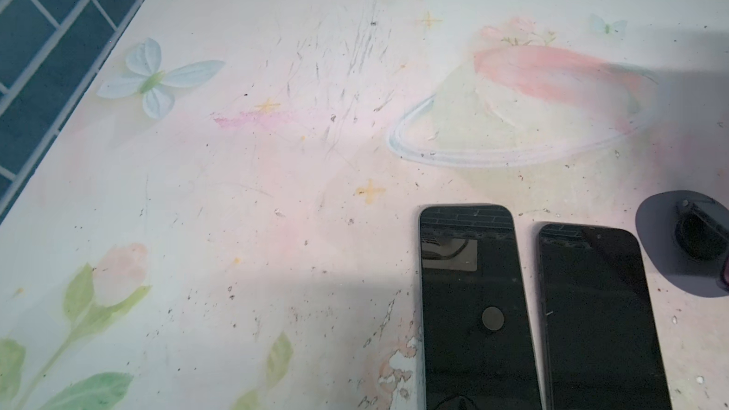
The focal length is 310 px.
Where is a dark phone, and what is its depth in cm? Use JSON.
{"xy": [601, 341], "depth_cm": 20.7}
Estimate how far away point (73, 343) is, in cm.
21.4
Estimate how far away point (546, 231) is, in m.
0.24
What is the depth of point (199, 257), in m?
0.24
